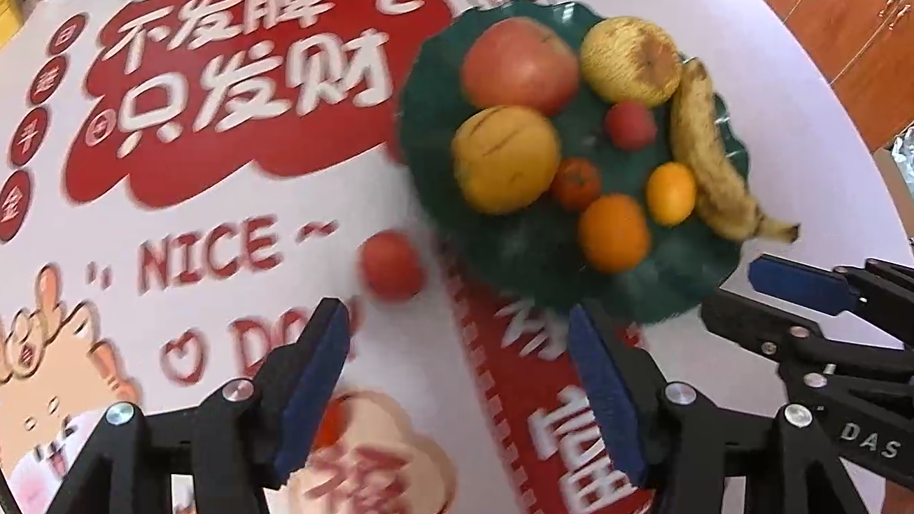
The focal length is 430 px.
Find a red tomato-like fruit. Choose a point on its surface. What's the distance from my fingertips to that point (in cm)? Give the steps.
Where the fingertips would meet: pixel (452, 310), depth ≈ 13.1 cm
Red tomato-like fruit: pixel (392, 265), depth ≈ 19.1 cm
Ahead = object depth − fingertip depth = 19.1 − 13.1 = 6.0 cm
Right of the fingertips ≈ -2.7 cm
Down from the fingertips ≈ -0.5 cm
Total distance = √(ahead² + right² + down²) = √(6.0² + (-2.7)² + (-0.5)²) = 6.6 cm
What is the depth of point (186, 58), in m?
0.27
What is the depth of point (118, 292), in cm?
19.0
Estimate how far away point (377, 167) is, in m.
0.25
